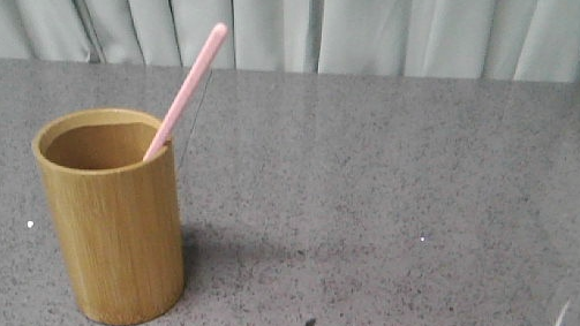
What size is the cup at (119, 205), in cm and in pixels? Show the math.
Physical size: about 14.9 cm
Edge pixels: (92, 109), (151, 318)
Size in the image = sqrt((151 - 92)^2 + (318 - 109)^2) = 217 px
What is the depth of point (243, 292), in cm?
43.5
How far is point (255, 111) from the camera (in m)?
0.67
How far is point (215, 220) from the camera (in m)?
0.50
